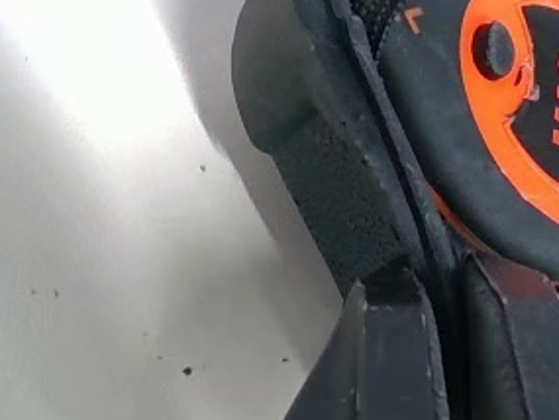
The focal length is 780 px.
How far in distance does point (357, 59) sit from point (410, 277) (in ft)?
0.091

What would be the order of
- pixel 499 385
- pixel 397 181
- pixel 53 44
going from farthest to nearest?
1. pixel 53 44
2. pixel 397 181
3. pixel 499 385

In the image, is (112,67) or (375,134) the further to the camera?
(112,67)

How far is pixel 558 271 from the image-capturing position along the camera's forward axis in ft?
0.339

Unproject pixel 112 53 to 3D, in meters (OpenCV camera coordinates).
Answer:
(-0.024, -0.023, 0.121)

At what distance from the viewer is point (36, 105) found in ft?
0.374

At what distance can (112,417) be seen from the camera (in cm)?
10.5

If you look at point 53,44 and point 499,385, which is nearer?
point 499,385

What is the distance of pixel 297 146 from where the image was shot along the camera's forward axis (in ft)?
0.352

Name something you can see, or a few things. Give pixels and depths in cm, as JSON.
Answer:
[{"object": "tape measure", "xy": [554, 122], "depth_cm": 10.9}]

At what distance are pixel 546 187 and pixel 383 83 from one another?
27 mm

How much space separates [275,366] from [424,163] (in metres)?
0.038

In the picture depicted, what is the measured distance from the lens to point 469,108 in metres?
0.102

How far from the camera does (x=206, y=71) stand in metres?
0.125

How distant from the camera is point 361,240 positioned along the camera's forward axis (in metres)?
0.101

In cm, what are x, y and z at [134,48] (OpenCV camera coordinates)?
(-2.2, -2.4, 12.2)

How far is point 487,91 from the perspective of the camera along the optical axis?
0.344ft

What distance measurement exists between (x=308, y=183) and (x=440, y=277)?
25 mm
